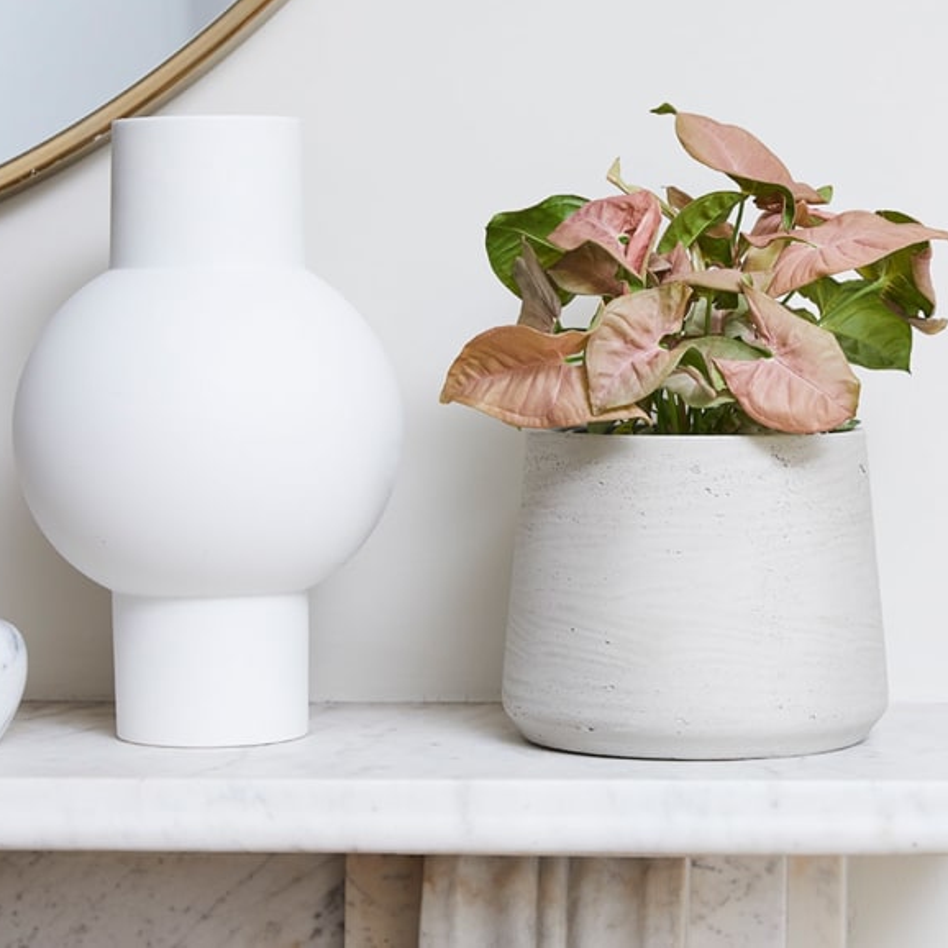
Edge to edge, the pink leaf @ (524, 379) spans 0.05 metres.
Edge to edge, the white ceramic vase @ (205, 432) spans 0.19 metres.
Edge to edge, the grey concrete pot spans 0.17 metres.
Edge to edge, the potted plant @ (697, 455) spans 0.20 metres.
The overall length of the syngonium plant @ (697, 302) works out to 0.23 metres.
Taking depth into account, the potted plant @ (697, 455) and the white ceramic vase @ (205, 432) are 0.23 metres apart.
